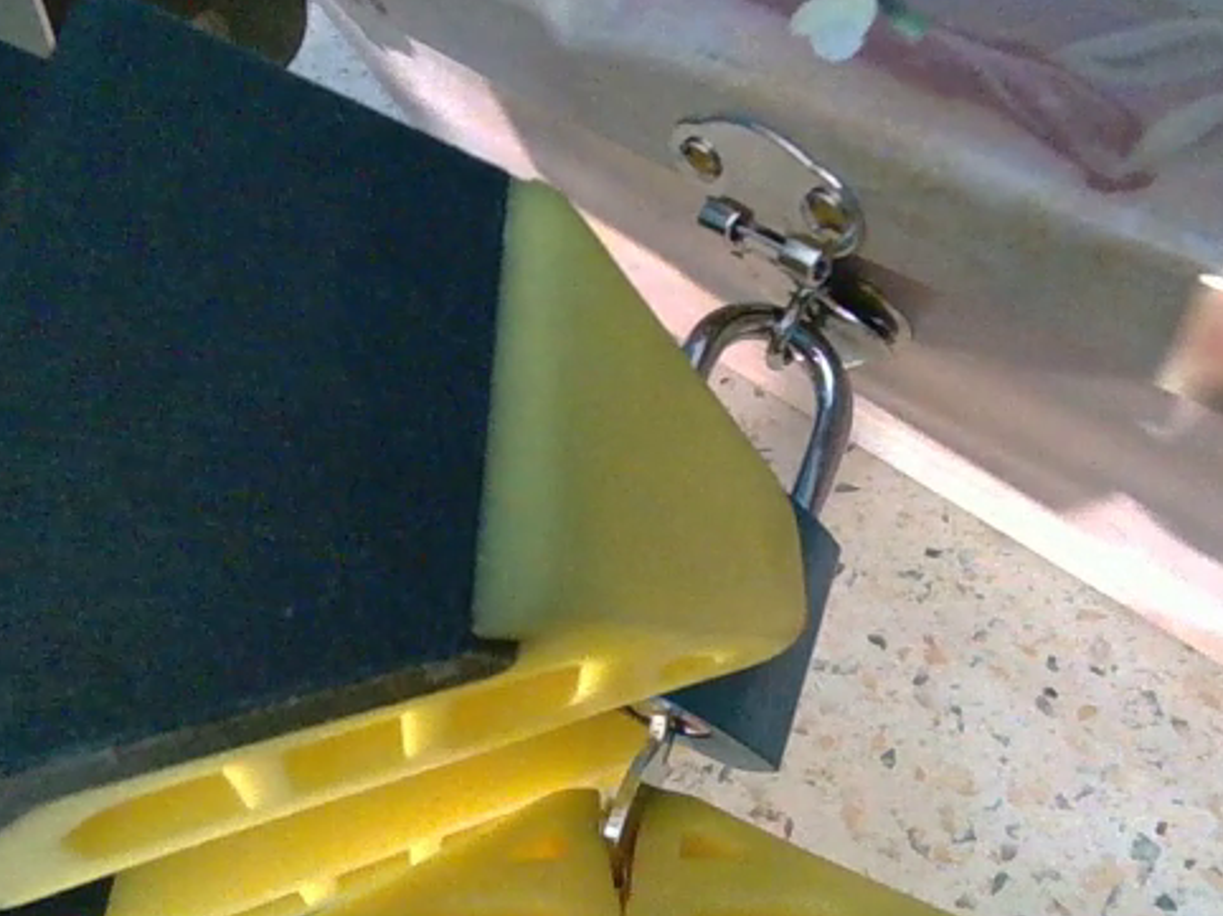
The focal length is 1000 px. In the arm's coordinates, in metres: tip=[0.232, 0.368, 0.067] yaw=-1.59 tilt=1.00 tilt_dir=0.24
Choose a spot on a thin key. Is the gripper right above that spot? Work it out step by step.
Thin key: pixel (630, 782)
Where the gripper would land: (627, 851)
Error right in the image ≈ 0.002 m
Error up in the image ≈ 0.005 m
Image right, in the arm's axes = (cos(yaw), sin(yaw)) = (cos(-1.59), sin(-1.59)) = (-0.019, -1.000)
Image up, in the arm's axes = (-sin(yaw), cos(yaw)) = (1.000, -0.019)
Move = error right × image right + error up × image up = 0.002 × (-0.019, -1.000) + 0.005 × (1.000, -0.019) = (0.005, -0.002) m
New position = tip + move = (0.232, 0.368) + (0.005, -0.002) = (0.237, 0.366) m
Distance to move = √(0.005² + (-0.002)²) = 0.005 m
Lined up (within 0.02 m)? 0.005 < 0.02, so yes
